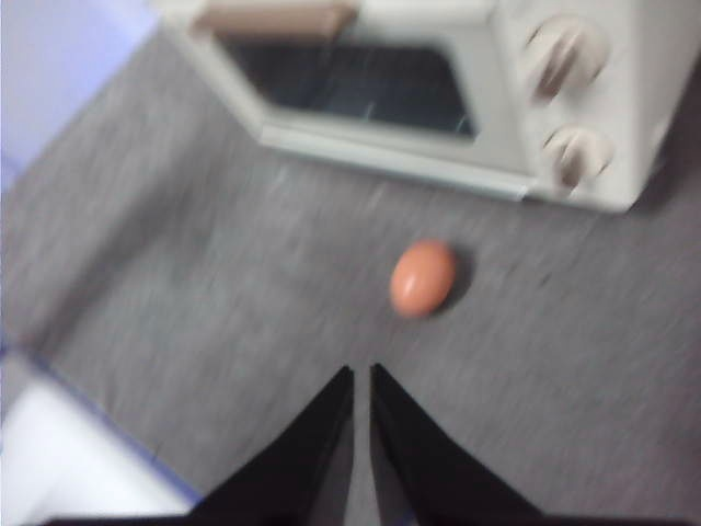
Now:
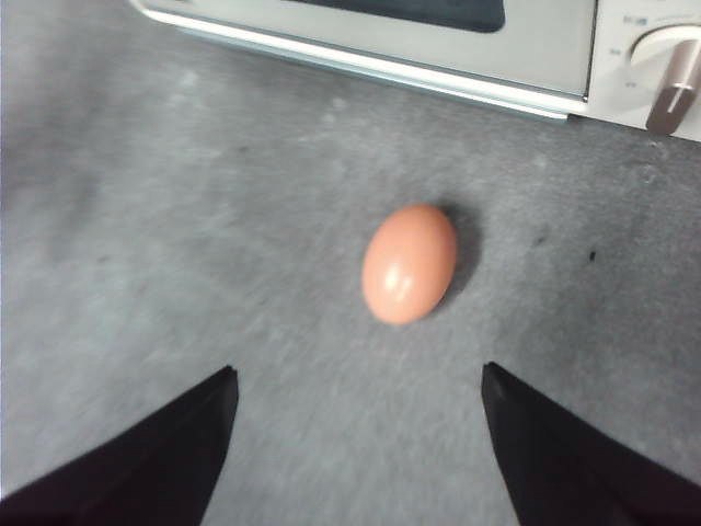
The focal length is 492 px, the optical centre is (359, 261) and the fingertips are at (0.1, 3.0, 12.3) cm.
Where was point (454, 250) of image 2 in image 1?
[452, 270]
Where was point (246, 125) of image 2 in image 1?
[318, 205]
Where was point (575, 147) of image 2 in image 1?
[535, 217]
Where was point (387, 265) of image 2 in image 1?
[406, 279]
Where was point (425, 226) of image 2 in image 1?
[433, 258]
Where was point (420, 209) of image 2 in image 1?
[431, 249]
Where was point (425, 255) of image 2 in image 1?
[432, 274]
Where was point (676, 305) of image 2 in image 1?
[602, 307]
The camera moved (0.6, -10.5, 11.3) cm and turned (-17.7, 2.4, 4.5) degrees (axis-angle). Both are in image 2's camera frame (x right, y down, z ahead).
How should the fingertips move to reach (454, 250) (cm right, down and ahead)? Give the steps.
In image 1: (452, 270)
Lens distortion: small
Without the rotation = (452, 270) rotated by (17.7, -2.4, -4.5) degrees = (429, 107)
Shift in y = 107 - 250 = -143 px
Pixels from centre = 107 - 261 = -154 px
Depth = (focal length × move down - pixels from centre × move ahead) / shift = (492 × (-10.5) - (-154) × 11.3) / (-143) = (-5166 - (-1740.2)) / (-143) = -3425.8 / (-143) = 24.0 cm
Right of the camera = (x - centre x) × depth / focal length = (454 - 359) × 24.0 / 492 = 4.6 cm
Down from the camera = (y - centre y) × depth / focal length = (250 - 261) × 24.0 / 492 = -0.5 cm
Offset = (right, down, depth) - fingertips = (4.6, -0.5, 24.0) - (0.1, 3.0, 12.3) = (4.5, -3.5, 11.7) cm
Between the fingers? no
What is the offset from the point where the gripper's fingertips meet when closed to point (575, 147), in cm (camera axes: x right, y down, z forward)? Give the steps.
In image 1: (535, 217)
Lens distortion: small
Without the rotation = (535, 217) rotated by (17.7, -2.4, -4.5) degrees = (515, 42)
Shift in y = 42 - 147 = -105 px
Pixels from centre = 42 - 261 = -219 px
Depth = (focal length × move down - pixels from centre × move ahead) / shift = (492 × (-10.5) - (-219) × 11.3) / (-105) = (-5166 - (-2474.7)) / (-105) = -2691.3 / (-105) = 25.6 cm
Right of the camera = (x - centre x) × depth / focal length = (575 - 359) × 25.6 / 492 = 11.2 cm
Down from the camera = (y - centre y) × depth / focal length = (147 - 261) × 25.6 / 492 = -5.9 cm
Offset = (right, down, depth) - fingertips = (11.2, -5.9, 25.6) - (0.1, 3.0, 12.3) = (11.1, -8.9, 13.3) cm
Between the fingers? no
